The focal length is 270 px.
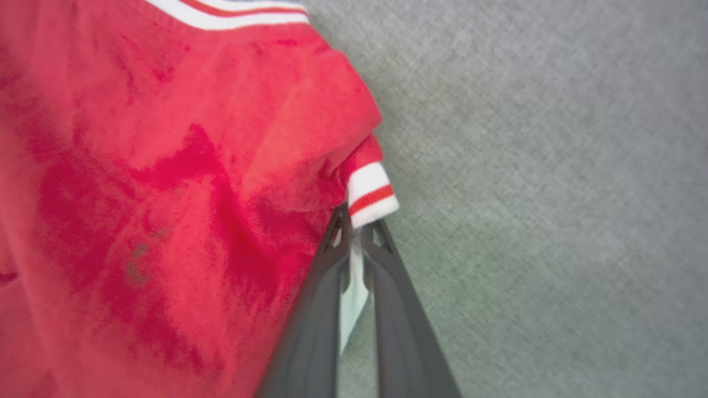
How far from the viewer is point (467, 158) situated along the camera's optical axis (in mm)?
98

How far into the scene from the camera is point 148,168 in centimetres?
10.1

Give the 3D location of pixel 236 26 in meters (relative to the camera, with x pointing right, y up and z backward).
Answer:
(-0.040, 0.060, -0.092)

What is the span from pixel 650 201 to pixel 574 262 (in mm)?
37

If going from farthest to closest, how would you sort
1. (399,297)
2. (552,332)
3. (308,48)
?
1. (552,332)
2. (308,48)
3. (399,297)

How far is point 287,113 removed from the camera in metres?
0.08

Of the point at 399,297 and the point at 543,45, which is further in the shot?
the point at 543,45

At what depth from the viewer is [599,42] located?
9.3 cm

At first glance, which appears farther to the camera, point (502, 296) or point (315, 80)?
point (502, 296)

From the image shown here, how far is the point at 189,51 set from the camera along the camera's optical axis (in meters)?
0.10

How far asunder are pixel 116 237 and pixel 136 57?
7.4 centimetres

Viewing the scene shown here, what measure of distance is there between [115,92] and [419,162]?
121mm

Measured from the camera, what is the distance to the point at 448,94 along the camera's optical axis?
9.7 centimetres

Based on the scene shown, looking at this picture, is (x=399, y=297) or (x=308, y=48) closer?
(x=399, y=297)

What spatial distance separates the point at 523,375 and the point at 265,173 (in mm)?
129

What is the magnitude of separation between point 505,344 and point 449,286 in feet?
0.11

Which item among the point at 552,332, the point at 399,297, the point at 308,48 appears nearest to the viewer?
the point at 399,297

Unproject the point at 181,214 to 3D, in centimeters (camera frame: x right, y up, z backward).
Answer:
(-6.7, -0.7, -10.5)

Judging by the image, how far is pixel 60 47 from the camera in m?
0.10

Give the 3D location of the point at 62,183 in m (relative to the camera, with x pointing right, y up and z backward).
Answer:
(-0.122, 0.005, -0.108)

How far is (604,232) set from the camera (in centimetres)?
9.9

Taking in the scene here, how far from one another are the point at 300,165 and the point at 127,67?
8.6 cm

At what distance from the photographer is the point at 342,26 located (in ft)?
0.32
